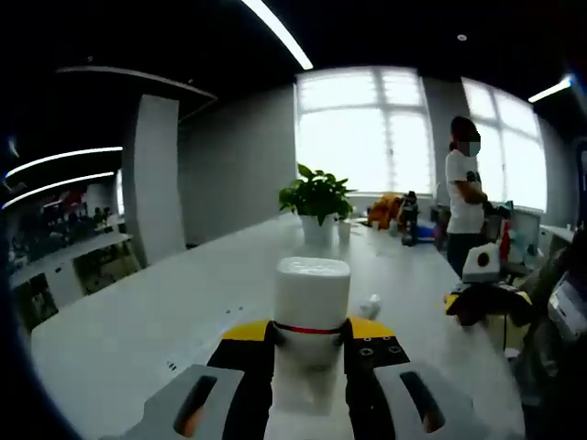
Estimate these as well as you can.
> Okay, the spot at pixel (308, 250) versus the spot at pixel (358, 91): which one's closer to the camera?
The spot at pixel (308, 250).
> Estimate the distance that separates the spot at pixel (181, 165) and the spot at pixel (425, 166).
4.13 m.
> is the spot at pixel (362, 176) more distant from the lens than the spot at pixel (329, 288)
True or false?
True.
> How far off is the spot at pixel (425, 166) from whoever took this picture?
1.93 m.
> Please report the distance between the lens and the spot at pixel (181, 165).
3.15 m.
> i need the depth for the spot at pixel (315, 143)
2.31 m.
